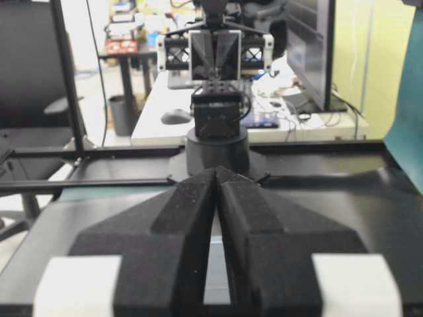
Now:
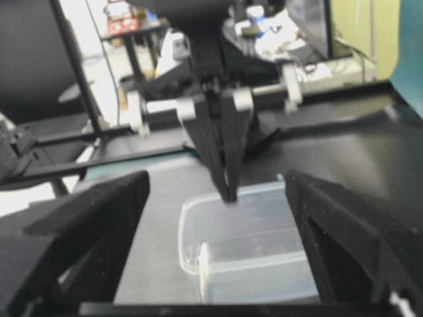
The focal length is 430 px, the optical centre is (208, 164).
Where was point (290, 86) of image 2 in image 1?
moved
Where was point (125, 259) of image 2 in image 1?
on the gripper
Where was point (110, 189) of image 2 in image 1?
on the gripper
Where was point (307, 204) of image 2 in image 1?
on the gripper
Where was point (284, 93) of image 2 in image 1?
moved
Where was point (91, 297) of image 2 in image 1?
on the gripper
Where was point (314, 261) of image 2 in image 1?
on the gripper
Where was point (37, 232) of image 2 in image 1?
on the gripper
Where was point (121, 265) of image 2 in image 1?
on the gripper
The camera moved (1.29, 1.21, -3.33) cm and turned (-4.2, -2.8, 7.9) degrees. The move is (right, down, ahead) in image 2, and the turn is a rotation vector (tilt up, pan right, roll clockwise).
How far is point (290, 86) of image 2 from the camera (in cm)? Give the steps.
Match in image 1: it moved, so can't triangulate
Depth by eye ≈ 33.4 cm
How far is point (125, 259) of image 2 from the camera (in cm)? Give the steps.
Match in image 1: it moves with the camera, so can't triangulate
Depth by eye ≈ 13.2 cm
